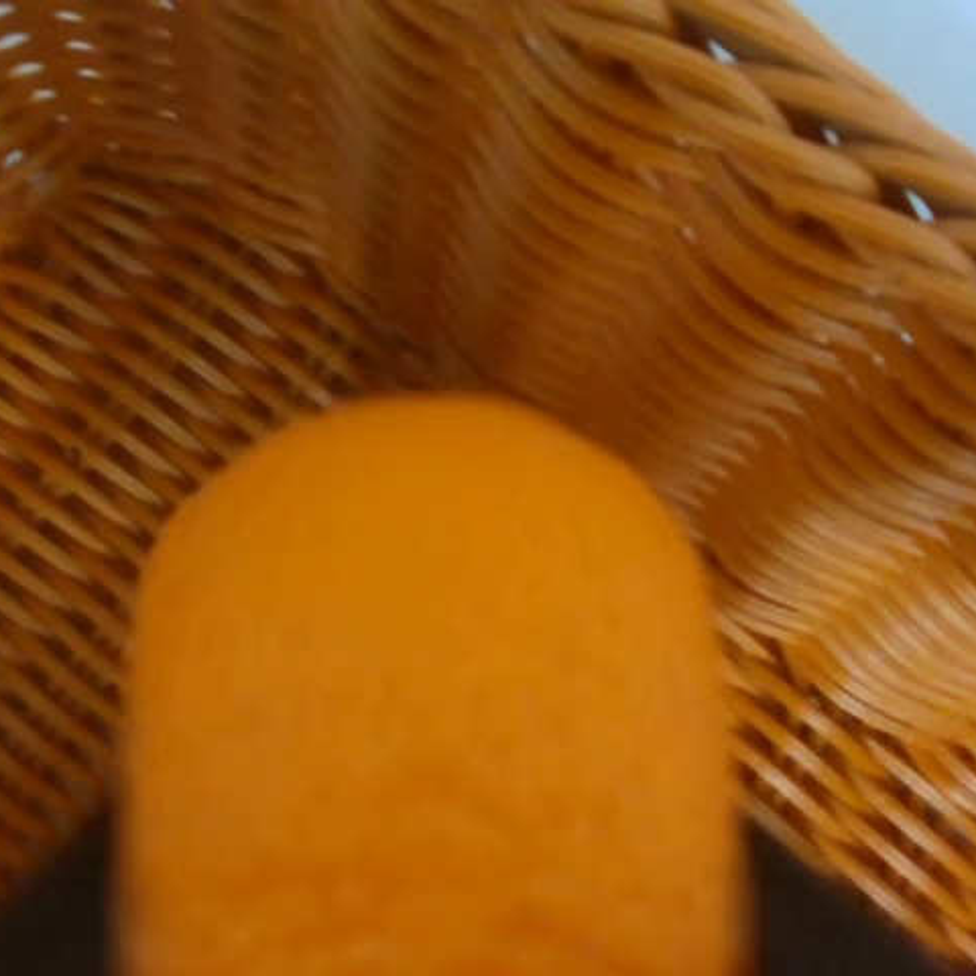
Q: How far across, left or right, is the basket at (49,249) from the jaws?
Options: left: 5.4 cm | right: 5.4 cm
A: left: 5.4 cm
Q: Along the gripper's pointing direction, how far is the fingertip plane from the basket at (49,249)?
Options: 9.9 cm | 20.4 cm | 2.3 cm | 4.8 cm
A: 9.9 cm
